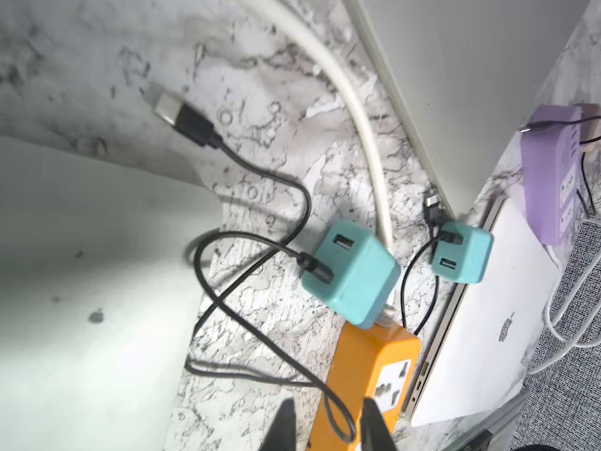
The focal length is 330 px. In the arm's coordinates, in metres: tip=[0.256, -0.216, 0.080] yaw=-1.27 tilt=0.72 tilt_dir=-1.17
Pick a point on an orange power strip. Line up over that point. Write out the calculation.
Orange power strip: pixel (376, 354)
Spot straight below the gripper: (220, 306)
Offset right in the picture ≈ 0.075 m
Offset up in the picture ≈ -0.052 m
Picture right, in the arm's axes = (cos(yaw), sin(yaw)) = (cos(-1.27), sin(-1.27)) = (0.296, -0.955)
Picture up, in the arm's axes = (-sin(yaw), cos(yaw)) = (0.955, 0.296)
Move = offset right × picture right + offset up × picture up = 0.075 × (0.296, -0.955) + (-0.052) × (0.955, 0.296) = (-0.027, -0.087) m
Goal = tip + move = (0.256, -0.216) + (-0.027, -0.087) = (0.229, -0.303) m
Distance to move = √((-0.027)² + (-0.087)²) = 0.091 m
Already lined up (within 0.02 m)? 0.091 ≥ 0.02, so no
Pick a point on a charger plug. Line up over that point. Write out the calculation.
Charger plug: pixel (352, 253)
Spot straight below the gripper: (220, 306)
Offset right in the picture ≈ 0.059 m
Offset up in the picture ≈ 0.011 m
Picture right, in the arm's axes = (cos(yaw), sin(yaw)) = (cos(-1.27), sin(-1.27)) = (0.296, -0.955)
Picture up, in the arm's axes = (-sin(yaw), cos(yaw)) = (0.955, 0.296)
Move = offset right × picture right + offset up × picture up = 0.059 × (0.296, -0.955) + 0.011 × (0.955, 0.296) = (0.028, -0.053) m
Goal = tip + move = (0.256, -0.216) + (0.028, -0.053) = (0.284, -0.269) m
Distance to move = √(0.028² + (-0.053)²) = 0.060 m
Already lined up (within 0.02 m)? 0.060 ≥ 0.02, so no
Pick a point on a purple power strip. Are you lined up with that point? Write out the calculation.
Purple power strip: pixel (550, 146)
Spot straight below the gripper: (220, 306)
Offset right in the picture ≈ 0.300 m
Offset up in the picture ≈ 0.030 m
Picture right, in the arm's axes = (cos(yaw), sin(yaw)) = (cos(-1.27), sin(-1.27)) = (0.296, -0.955)
Picture up, in the arm's axes = (-sin(yaw), cos(yaw)) = (0.955, 0.296)
Move = offset right × picture right + offset up × picture up = 0.300 × (0.296, -0.955) + 0.030 × (0.955, 0.296) = (0.117, -0.278) m
Goal = tip + move = (0.256, -0.216) + (0.117, -0.278) = (0.373, -0.494) m
Distance to move = √(0.117² + (-0.278)²) = 0.302 m
Lined up (within 0.02 m)? 0.302 ≥ 0.02, so no
